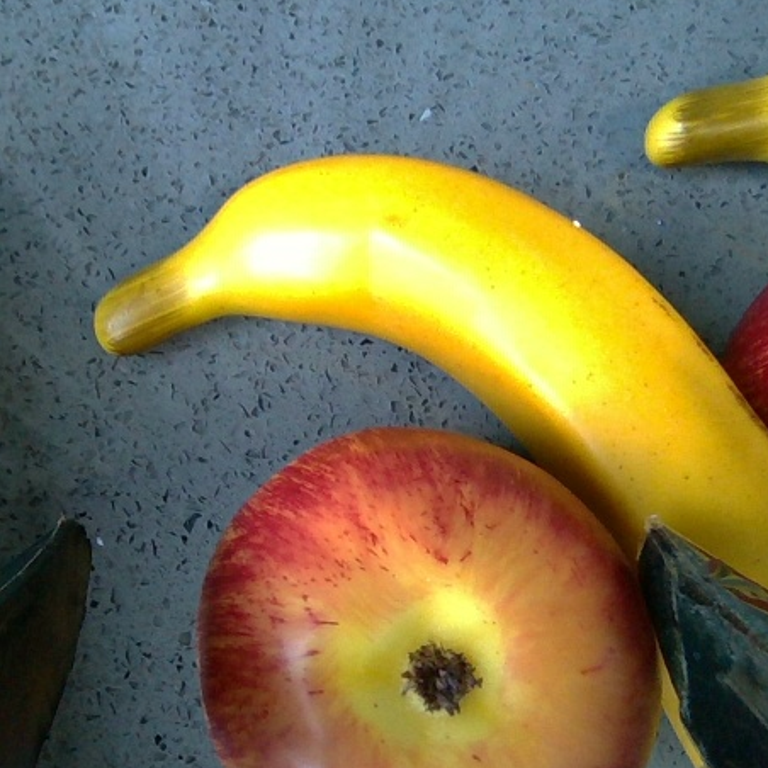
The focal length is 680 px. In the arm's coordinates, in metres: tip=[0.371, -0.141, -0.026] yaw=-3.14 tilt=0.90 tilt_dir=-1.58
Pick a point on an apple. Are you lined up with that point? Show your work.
Apple: pixel (423, 629)
Going straight down, the gripper lands at: (356, 545)
Offset right in the picture ≈ 0.007 m
Offset up in the picture ≈ -0.012 m
Picture right, in the arm's axes = (cos(yaw), sin(yaw)) = (cos(-3.14), sin(-3.14)) = (-1.000, -0.002)
Picture up, in the arm's axes = (-sin(yaw), cos(yaw)) = (0.002, -1.000)
Move = offset right × picture right + offset up × picture up = 0.007 × (-1.000, -0.002) + (-0.012) × (0.002, -1.000) = (-0.007, 0.012) m
Goal = tip + move = (0.371, -0.141) + (-0.007, 0.012) = (0.364, -0.129) m
Length of the move = √((-0.007)² + 0.012²) = 0.014 m
Lined up (within 0.02 m)? 0.014 < 0.02, so yes
